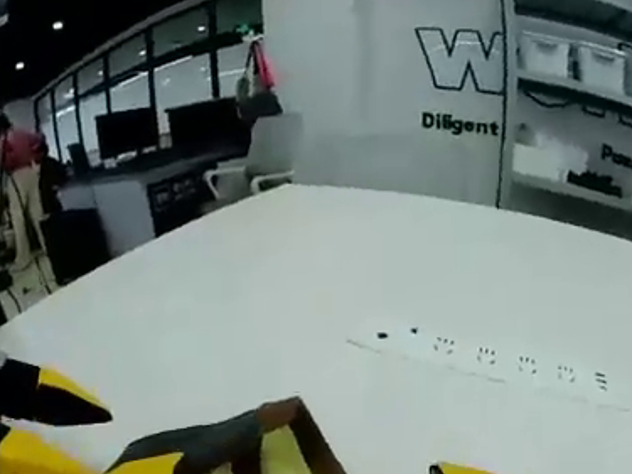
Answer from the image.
### i need the depth for the point at (391, 457)
(in m)
0.197 m

### So how far is the point at (91, 117) from the point at (236, 267) in m?
5.218 m

### Looking at this photo, is the point at (78, 277) farther from the camera than the point at (273, 226)? True or false?
true

### Tell me the distance from the viewpoint to the point at (289, 378). (in m)
0.276 m

### The point at (91, 117) — depth in m?
4.241 m

